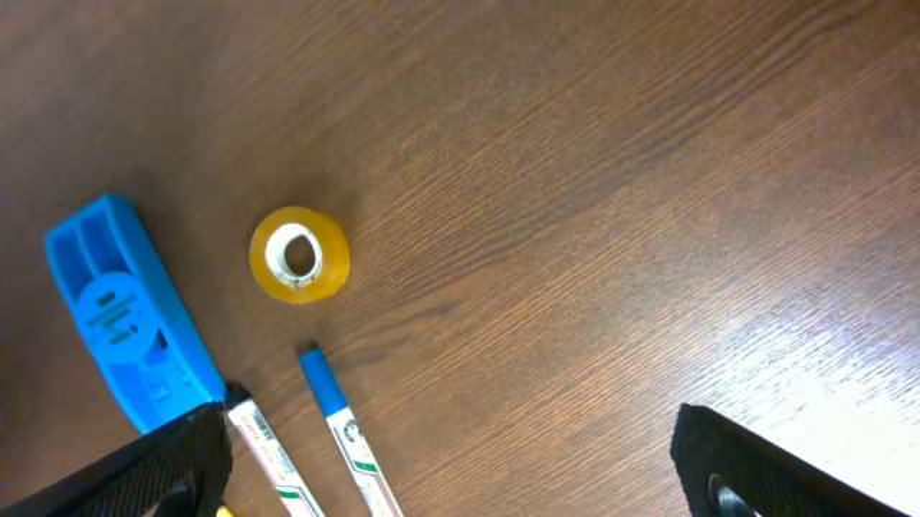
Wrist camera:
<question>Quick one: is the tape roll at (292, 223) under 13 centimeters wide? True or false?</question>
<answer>True</answer>
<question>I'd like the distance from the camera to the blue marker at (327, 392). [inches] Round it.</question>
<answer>11 inches</answer>
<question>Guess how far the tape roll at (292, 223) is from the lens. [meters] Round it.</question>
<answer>0.27 meters</answer>
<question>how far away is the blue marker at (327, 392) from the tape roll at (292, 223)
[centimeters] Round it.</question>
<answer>10 centimeters</answer>
